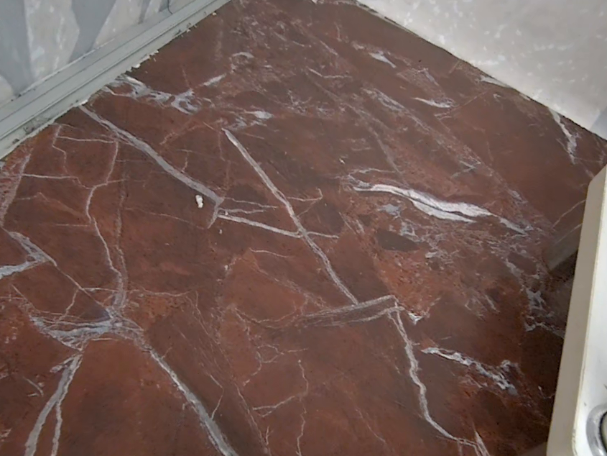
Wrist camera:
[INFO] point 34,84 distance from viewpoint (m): 0.380
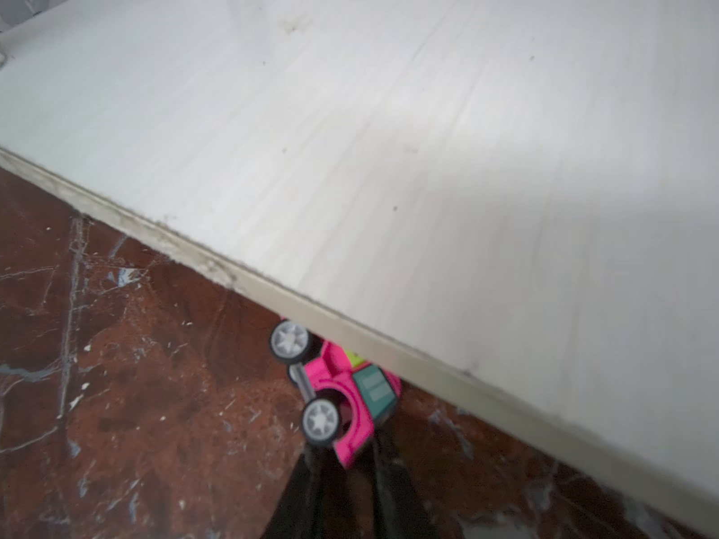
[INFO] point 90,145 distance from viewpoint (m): 0.083
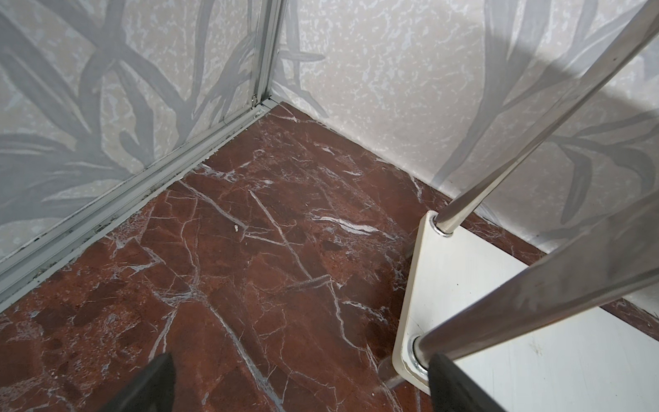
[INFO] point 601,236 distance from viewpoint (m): 0.142
